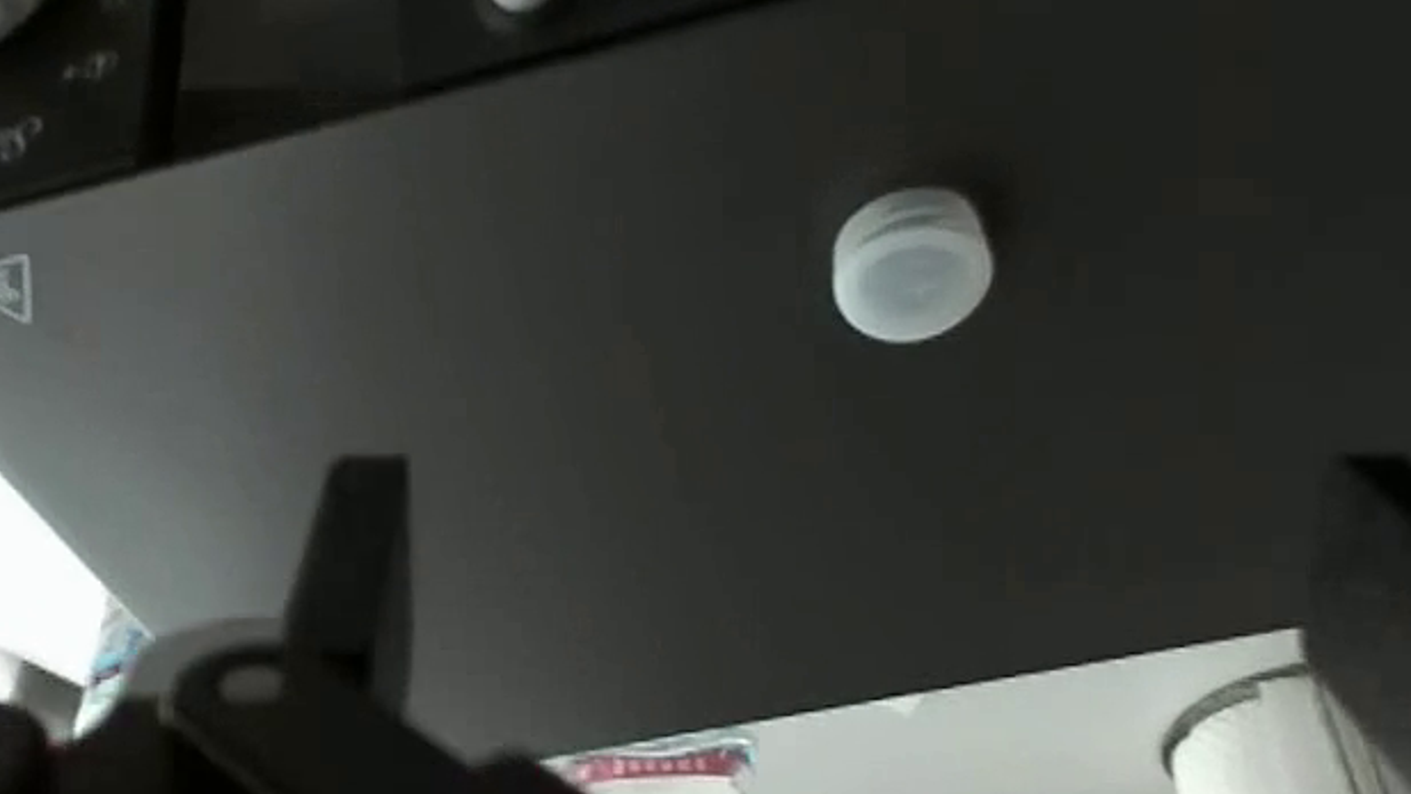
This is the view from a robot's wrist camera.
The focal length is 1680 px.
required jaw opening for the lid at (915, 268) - 2.6 cm
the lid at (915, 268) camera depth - 27.6 cm
